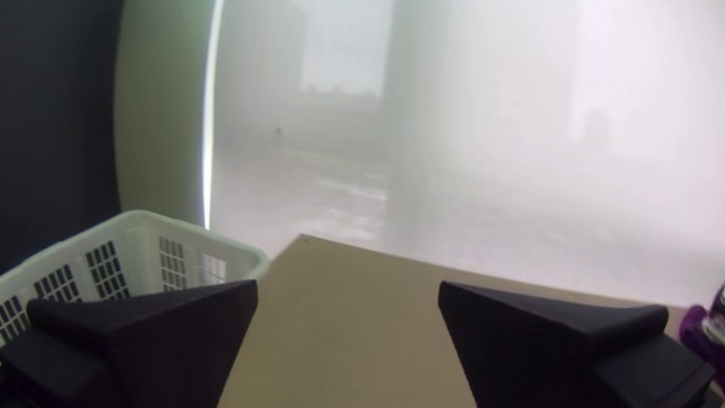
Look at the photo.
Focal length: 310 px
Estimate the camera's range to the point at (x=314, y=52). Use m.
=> 0.639 m.
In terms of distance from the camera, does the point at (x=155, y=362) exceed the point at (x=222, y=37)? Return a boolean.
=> False
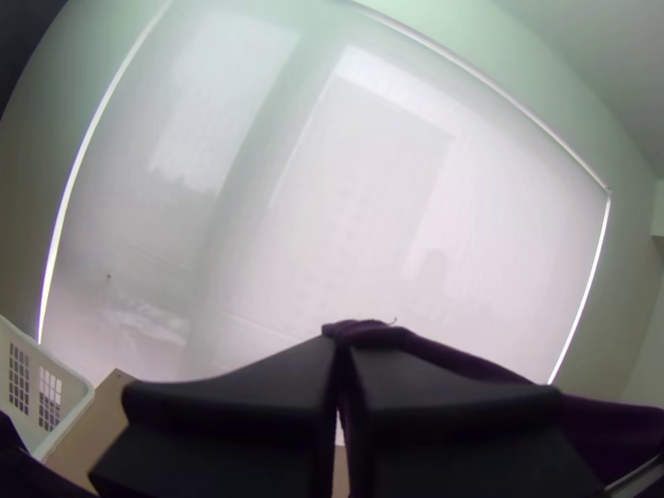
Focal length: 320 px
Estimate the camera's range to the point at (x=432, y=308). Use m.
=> 0.898 m.
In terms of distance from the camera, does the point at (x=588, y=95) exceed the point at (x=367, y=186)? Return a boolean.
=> True
